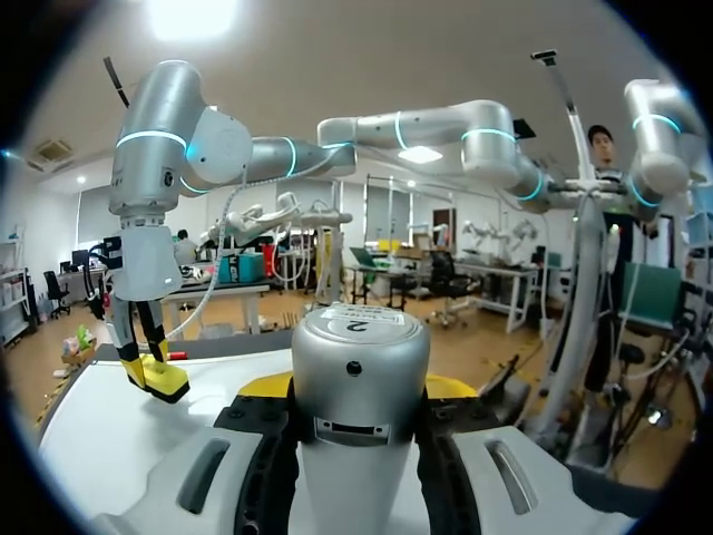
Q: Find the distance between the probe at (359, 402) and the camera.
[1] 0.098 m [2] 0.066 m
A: [2]
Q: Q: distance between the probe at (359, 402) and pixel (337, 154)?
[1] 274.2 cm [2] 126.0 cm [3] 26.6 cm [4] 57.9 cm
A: [4]
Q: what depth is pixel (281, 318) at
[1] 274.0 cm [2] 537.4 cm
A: [1]
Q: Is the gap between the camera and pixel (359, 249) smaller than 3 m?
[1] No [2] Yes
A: [2]
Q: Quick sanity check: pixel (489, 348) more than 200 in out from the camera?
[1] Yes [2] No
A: [2]
